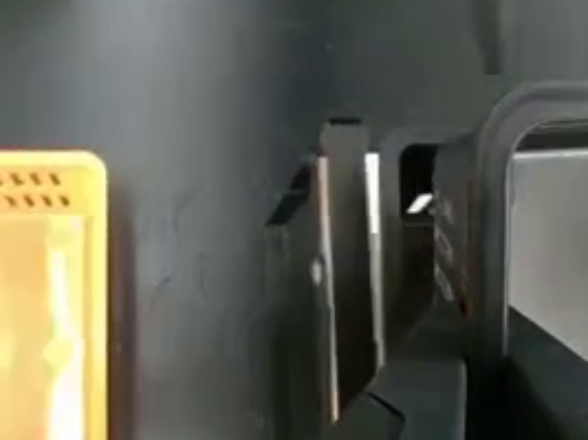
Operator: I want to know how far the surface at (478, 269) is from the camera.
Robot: 8.5 cm.
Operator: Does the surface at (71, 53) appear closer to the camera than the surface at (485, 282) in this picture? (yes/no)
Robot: No.
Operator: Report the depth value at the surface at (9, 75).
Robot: 36.0 cm.
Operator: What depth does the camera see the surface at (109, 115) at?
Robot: 36.3 cm.
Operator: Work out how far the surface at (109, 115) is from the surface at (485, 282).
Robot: 30.4 cm.
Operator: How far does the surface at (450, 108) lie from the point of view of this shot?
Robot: 38.5 cm.
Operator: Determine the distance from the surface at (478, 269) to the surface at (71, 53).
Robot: 31.9 cm.
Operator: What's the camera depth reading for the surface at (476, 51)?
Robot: 39.3 cm.
